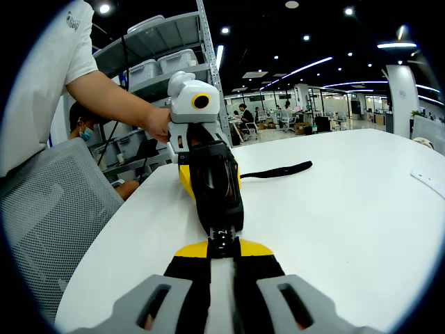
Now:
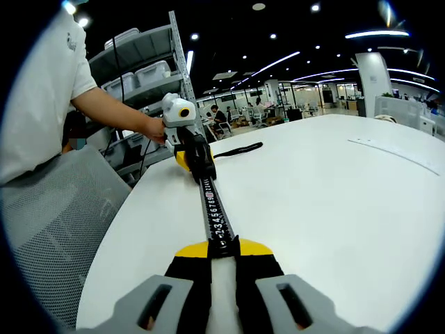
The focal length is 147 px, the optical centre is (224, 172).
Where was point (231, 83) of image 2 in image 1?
[260, 84]
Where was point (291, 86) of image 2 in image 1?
[321, 93]
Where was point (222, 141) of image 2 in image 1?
[250, 149]
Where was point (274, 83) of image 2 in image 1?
[304, 87]
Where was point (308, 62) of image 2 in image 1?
[339, 69]
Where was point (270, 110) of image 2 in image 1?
[299, 116]
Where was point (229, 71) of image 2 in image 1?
[260, 70]
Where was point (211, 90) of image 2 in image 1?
[239, 89]
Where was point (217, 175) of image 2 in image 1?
[247, 219]
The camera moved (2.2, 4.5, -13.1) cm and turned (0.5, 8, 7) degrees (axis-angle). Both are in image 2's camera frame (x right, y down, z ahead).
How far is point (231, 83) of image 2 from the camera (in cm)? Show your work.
In image 1: (260, 84)
Lens distortion: too large to triangulate
Estimated depth: about 540.6 cm
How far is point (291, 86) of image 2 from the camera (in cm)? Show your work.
In image 1: (321, 93)
Lens distortion: too large to triangulate
Estimated depth: about 485.1 cm
